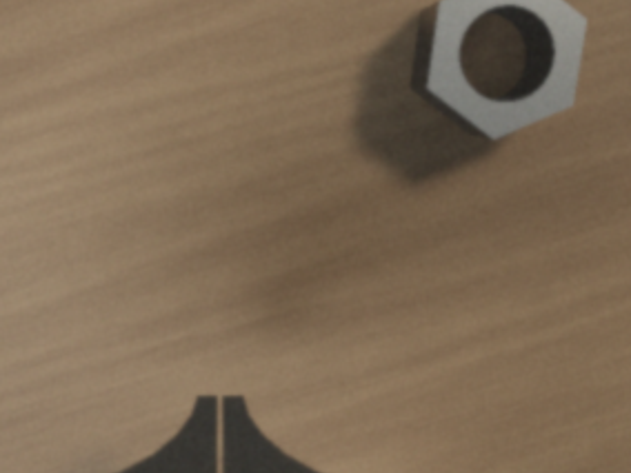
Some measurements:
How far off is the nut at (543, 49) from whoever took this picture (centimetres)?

15.1

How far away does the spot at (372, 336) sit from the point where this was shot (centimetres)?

16.5

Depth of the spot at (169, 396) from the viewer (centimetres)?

16.2

